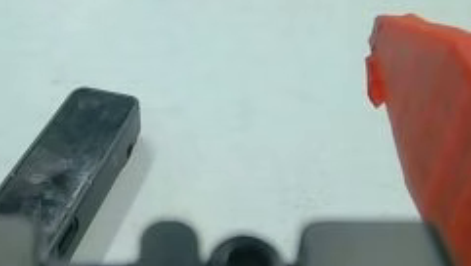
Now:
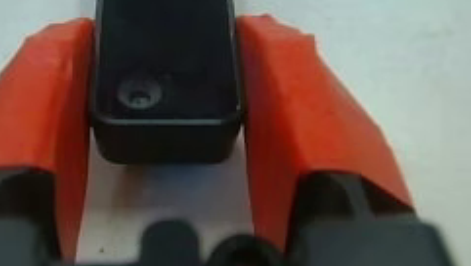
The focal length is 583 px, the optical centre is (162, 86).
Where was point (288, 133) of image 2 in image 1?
on the gripper
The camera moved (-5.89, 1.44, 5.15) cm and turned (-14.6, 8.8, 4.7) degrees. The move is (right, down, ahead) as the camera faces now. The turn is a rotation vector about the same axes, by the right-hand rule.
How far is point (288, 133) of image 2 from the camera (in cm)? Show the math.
In image 1: it moves with the camera, so can't triangulate
Depth by eye ≈ 8.1 cm
